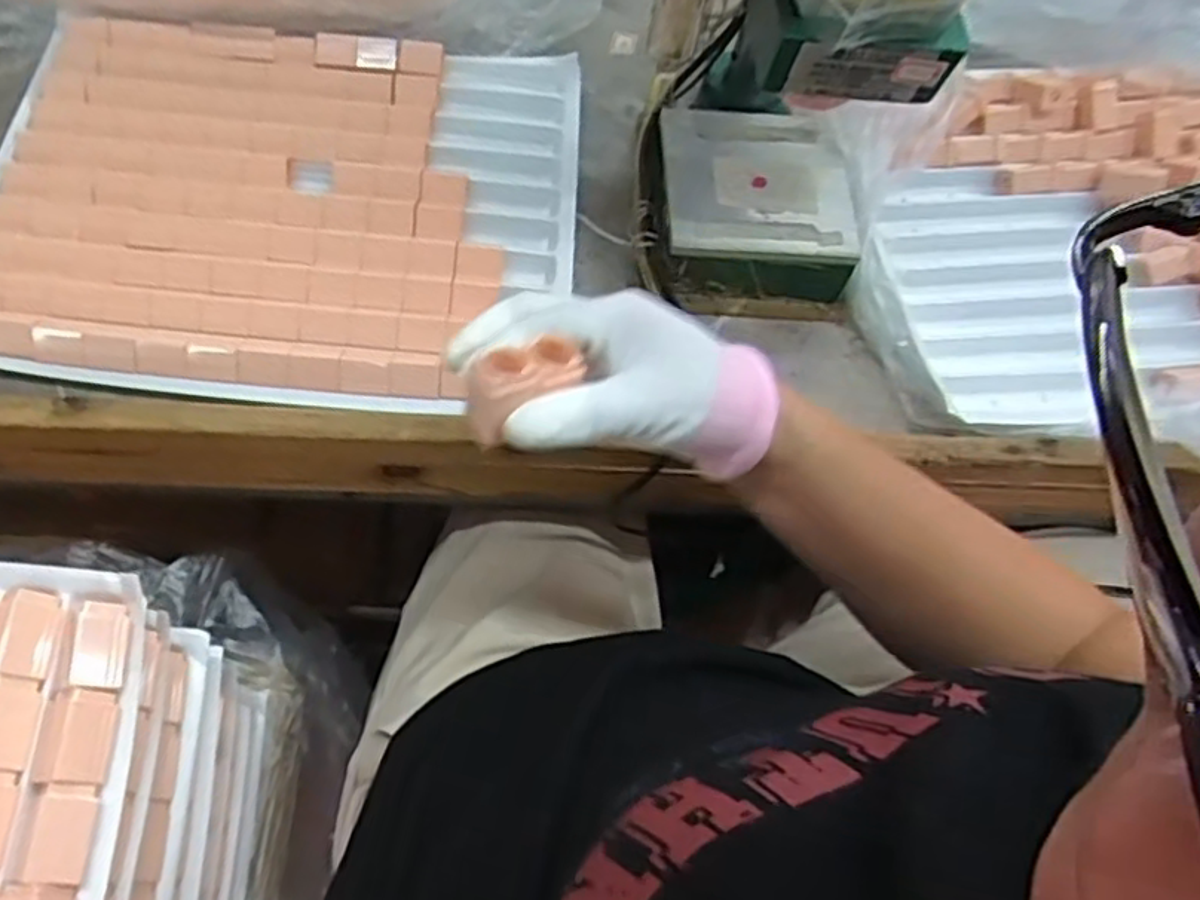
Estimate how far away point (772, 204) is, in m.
0.56
